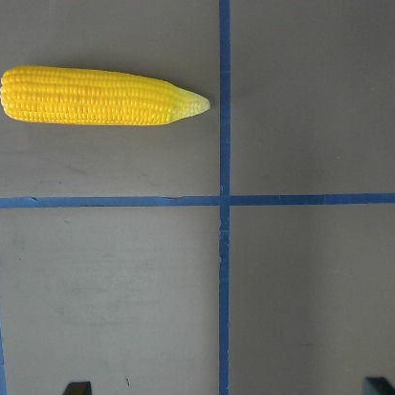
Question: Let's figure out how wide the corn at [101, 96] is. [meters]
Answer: 0.046 m

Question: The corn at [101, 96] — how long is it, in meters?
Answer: 0.181 m

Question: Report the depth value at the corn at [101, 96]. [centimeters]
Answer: 37.6 cm

